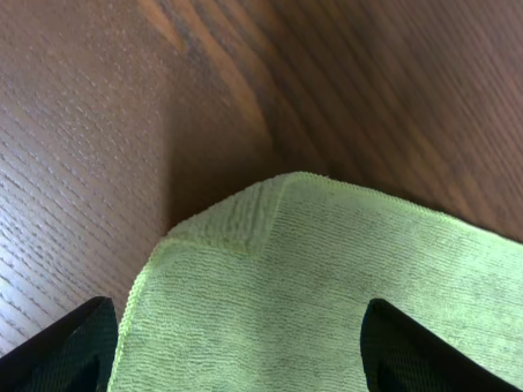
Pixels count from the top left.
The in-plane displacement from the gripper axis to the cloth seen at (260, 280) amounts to 0.01m to the right and 0.05m down.
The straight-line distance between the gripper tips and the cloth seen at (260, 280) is 0.09m.
